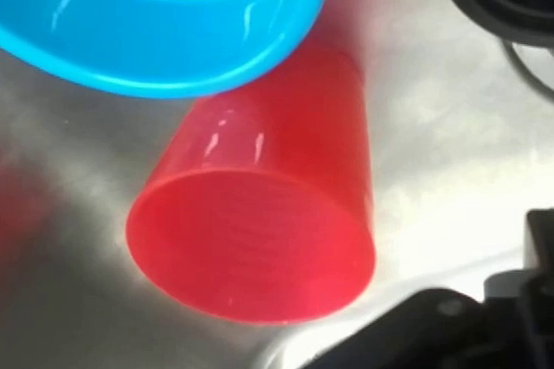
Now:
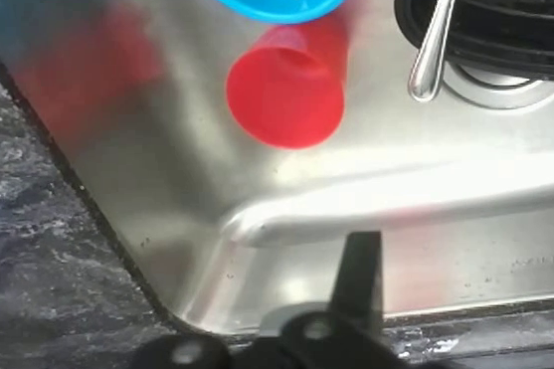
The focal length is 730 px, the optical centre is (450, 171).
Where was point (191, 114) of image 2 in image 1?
hidden
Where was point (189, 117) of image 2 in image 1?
hidden
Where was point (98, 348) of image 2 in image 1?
out of view
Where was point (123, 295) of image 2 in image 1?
out of view
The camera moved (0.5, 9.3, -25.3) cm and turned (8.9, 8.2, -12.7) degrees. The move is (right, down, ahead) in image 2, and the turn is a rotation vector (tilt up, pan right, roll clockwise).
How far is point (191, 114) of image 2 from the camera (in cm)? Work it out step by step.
In image 1: hidden, so can't triangulate
Depth by eye ≈ 55.8 cm
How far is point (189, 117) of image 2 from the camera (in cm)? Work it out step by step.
In image 1: hidden, so can't triangulate
Depth by eye ≈ 55.8 cm
